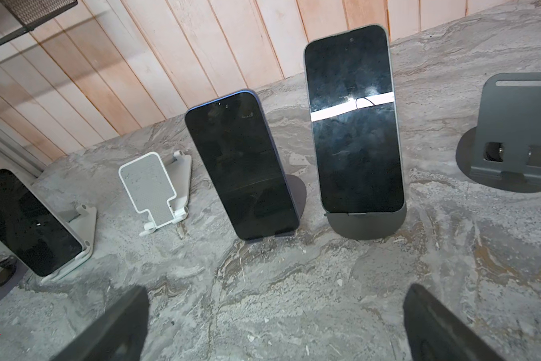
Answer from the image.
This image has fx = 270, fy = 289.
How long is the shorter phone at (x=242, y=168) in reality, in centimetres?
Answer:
14.5 cm.
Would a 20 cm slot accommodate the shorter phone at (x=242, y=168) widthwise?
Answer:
Yes.
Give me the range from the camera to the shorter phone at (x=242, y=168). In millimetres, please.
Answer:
About 257 mm from the camera.
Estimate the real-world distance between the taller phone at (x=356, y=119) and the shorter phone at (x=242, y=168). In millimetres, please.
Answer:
They're about 112 mm apart.
